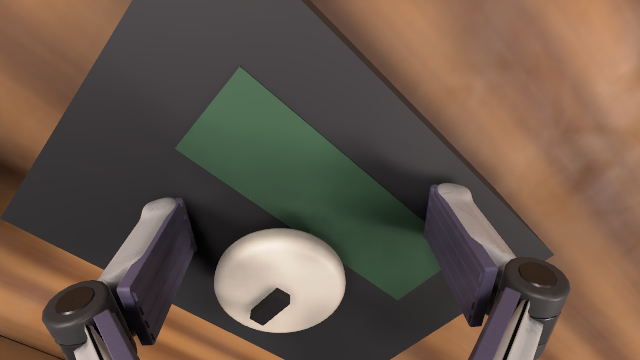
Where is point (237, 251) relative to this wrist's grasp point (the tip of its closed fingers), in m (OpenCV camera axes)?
(-0.023, 0.009, -0.016)

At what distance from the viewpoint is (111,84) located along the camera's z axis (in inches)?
4.31

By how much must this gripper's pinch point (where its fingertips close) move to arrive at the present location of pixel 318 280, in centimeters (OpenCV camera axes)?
(0.4, 2.0, -1.0)

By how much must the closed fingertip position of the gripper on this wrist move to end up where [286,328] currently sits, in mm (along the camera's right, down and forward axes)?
(-9, 42, 2)

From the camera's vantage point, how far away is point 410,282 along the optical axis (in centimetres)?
15.7

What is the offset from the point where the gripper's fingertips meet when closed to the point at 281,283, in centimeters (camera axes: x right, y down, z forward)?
(-0.9, 2.1, -1.0)

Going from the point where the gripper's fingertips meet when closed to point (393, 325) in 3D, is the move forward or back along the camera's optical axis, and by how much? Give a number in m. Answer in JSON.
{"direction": "forward", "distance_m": 0.038}

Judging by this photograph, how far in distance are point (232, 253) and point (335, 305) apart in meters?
0.04

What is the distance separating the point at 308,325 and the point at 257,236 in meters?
0.04

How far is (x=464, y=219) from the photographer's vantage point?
0.366 feet

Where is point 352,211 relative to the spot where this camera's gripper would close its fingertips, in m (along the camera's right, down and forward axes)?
(0.017, -0.003, 0.001)

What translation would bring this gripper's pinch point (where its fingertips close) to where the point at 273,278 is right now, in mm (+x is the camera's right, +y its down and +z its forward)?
(-12, 19, -12)

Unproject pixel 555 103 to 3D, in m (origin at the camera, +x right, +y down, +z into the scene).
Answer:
(0.117, -0.038, 0.178)

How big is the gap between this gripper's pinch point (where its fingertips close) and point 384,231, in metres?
0.03

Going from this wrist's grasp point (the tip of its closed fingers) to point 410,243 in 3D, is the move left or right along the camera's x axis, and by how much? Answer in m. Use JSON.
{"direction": "right", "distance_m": 0.041}

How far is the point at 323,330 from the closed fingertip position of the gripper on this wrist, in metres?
0.07

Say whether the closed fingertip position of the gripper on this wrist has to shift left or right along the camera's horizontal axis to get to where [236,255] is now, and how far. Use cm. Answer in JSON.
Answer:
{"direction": "left", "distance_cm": 2.4}

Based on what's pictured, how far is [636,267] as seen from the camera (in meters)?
0.24

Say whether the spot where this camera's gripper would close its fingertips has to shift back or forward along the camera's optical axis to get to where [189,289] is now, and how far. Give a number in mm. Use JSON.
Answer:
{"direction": "forward", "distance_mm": 19}

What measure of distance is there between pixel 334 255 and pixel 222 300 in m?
0.04
